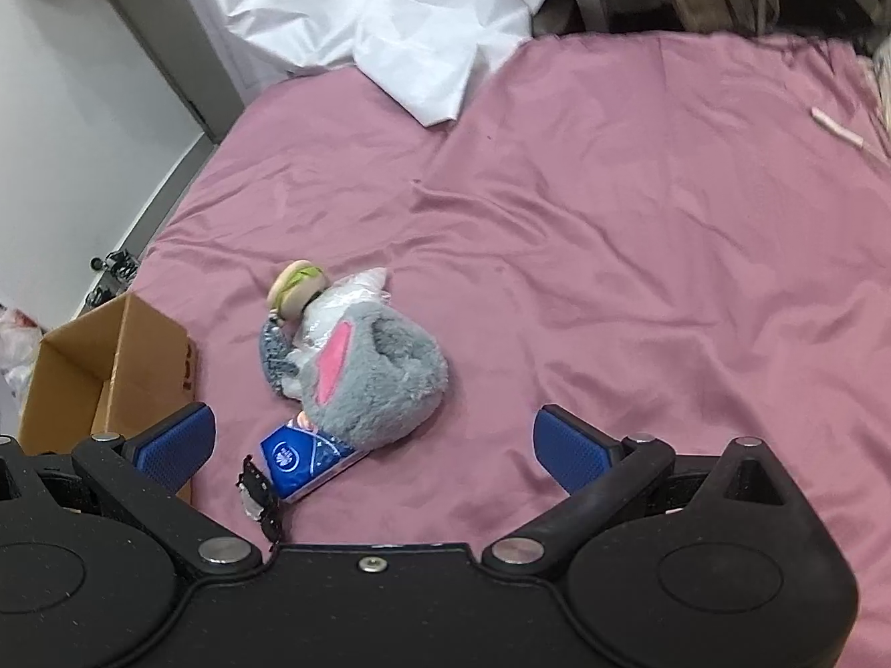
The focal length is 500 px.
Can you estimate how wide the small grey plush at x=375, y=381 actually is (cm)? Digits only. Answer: 7.4
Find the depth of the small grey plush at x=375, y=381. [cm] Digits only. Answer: 27.6
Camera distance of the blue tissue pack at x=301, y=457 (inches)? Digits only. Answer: 12.6
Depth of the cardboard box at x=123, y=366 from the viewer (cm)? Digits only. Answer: 35.2
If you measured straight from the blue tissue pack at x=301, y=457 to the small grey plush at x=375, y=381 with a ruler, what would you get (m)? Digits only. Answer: 0.091
